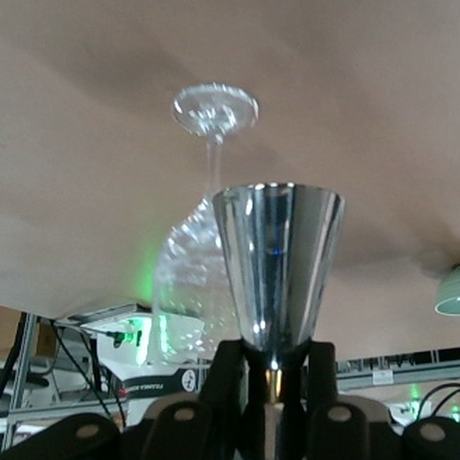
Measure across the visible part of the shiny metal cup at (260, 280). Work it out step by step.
Real size ≈ 4.3 cm
Opposite edges: (246, 343), (283, 184)
Size in the image = √((283 - 246)² + (343 - 184)²) = 163 px
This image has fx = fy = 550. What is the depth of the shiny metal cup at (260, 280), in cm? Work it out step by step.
Depth = focal length · real size / size in the image = 550 · 4.3 / 163 = 14.5 cm
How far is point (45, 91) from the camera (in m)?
0.41
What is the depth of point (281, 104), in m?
0.44
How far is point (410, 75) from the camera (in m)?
0.41
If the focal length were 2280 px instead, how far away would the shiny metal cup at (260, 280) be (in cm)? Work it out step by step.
Depth = focal length · real size / size in the image = 2280 · 4.3 / 163 = 60.1 cm
